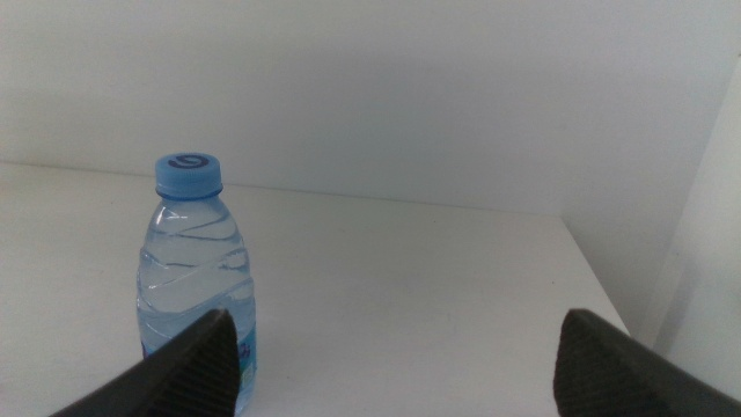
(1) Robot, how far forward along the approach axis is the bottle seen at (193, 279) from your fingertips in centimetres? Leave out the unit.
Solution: 14.5
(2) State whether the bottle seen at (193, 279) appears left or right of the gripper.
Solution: left
